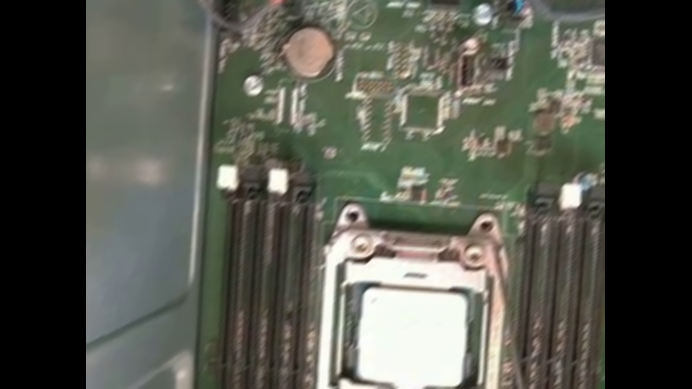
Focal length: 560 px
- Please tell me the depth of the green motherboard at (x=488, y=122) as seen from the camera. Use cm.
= 23.2
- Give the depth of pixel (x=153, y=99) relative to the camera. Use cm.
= 19.2
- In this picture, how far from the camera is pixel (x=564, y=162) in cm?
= 22.9
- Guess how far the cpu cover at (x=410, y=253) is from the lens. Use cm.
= 22.9
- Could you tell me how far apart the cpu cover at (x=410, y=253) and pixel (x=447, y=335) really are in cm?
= 3.6
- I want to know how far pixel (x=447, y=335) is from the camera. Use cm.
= 22.5
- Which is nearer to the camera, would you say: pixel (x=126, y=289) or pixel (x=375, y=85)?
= pixel (x=126, y=289)
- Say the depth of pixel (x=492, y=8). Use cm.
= 23.2
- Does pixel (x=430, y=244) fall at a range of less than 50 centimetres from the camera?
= Yes
